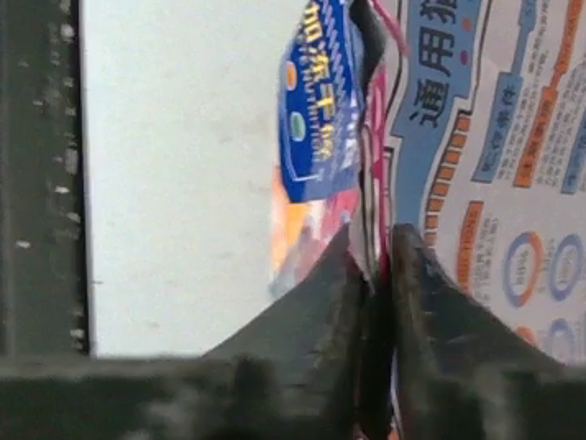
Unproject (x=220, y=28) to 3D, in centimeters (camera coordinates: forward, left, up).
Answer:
(42.3, 4.3, 11.5)

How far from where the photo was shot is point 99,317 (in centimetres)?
43.2

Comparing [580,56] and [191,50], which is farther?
[191,50]

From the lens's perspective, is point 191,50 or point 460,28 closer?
point 460,28

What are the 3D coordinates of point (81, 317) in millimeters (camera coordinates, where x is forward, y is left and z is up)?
(433, 121, -55)

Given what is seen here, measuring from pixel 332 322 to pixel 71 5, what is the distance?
394 millimetres

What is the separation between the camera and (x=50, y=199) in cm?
43.5

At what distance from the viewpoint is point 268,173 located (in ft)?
1.37

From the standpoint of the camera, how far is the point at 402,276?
4.46 inches

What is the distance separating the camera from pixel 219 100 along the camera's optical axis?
1.386ft

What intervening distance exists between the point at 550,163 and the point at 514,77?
0.04 m

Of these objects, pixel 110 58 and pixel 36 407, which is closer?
pixel 36 407

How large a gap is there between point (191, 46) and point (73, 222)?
0.12 m

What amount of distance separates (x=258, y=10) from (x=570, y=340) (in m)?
0.27

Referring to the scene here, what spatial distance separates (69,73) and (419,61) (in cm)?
32.2

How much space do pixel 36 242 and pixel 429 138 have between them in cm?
32.3

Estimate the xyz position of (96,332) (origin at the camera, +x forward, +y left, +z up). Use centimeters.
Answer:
(43.3, 11.2, -6.4)

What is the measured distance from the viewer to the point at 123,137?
0.43m

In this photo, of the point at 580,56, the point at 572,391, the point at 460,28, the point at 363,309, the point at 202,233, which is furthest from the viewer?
the point at 202,233

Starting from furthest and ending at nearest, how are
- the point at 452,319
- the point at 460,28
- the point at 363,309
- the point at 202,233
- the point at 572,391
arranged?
the point at 202,233
the point at 460,28
the point at 363,309
the point at 452,319
the point at 572,391

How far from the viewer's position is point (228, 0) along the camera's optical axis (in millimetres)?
422

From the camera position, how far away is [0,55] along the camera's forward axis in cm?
43.9

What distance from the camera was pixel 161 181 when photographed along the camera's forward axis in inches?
16.83
